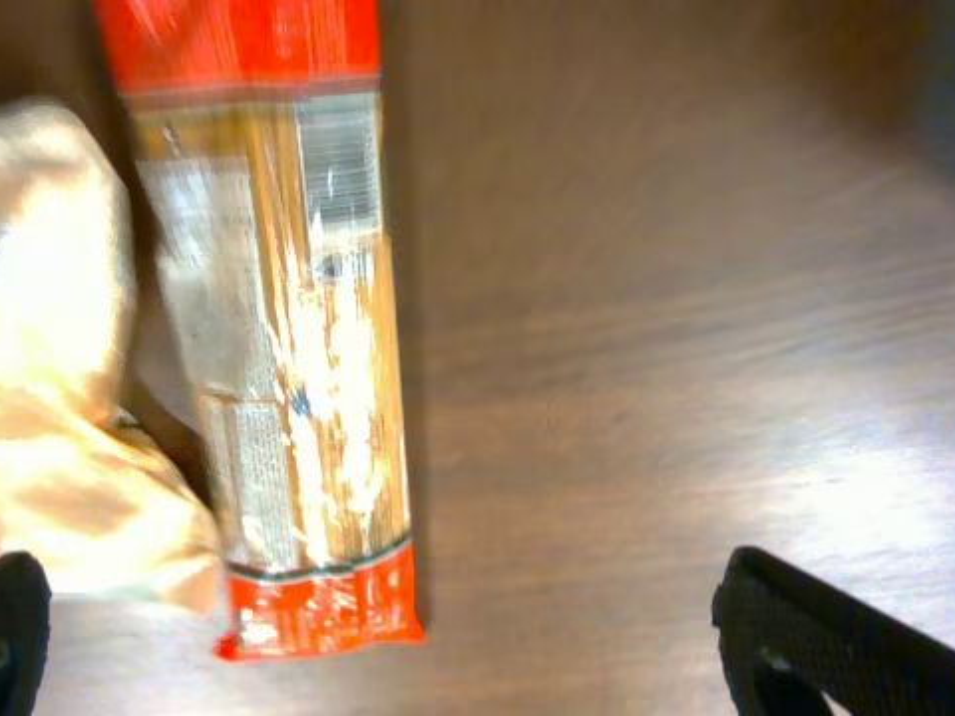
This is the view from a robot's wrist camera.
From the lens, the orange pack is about 7.6 inches away.
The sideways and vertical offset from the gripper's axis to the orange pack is 1.9 inches to the left and 2.5 inches up.
